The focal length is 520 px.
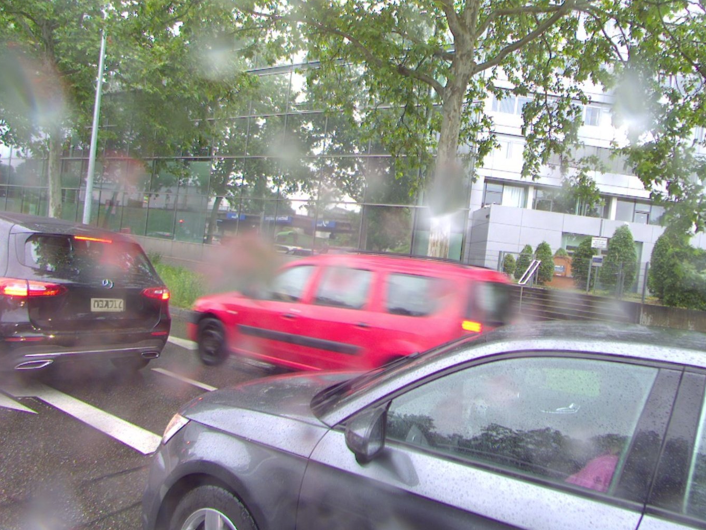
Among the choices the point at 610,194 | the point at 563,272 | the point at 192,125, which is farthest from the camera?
the point at 610,194

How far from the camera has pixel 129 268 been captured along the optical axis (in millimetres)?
5271

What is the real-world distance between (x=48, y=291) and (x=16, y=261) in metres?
0.39

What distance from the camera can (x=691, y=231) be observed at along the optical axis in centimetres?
818

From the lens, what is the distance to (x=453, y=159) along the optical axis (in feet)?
31.7

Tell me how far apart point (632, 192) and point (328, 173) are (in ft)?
93.1

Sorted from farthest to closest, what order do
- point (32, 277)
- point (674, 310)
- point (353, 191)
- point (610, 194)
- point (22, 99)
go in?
point (610, 194) → point (353, 191) → point (22, 99) → point (674, 310) → point (32, 277)

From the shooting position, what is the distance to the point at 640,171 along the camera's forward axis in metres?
7.93

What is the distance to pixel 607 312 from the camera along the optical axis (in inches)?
654

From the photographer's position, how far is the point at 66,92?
688 inches

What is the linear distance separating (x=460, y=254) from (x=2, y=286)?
639 inches

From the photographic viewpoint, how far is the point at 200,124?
70.4 ft

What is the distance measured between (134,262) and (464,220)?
601 inches

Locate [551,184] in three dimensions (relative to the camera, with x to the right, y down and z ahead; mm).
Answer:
(16921, -6553, 42662)

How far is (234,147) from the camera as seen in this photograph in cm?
3638

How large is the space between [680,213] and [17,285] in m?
8.87

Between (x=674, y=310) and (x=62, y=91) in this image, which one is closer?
(x=674, y=310)

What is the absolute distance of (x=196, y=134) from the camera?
21.6 metres

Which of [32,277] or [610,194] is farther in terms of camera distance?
[610,194]

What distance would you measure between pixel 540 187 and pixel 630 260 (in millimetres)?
25659

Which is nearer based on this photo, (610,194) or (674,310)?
(674,310)

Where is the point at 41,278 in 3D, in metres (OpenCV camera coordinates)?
(-2.68, 0.12, 4.78)

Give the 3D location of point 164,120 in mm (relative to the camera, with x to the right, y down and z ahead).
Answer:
(-6008, -4470, 17456)
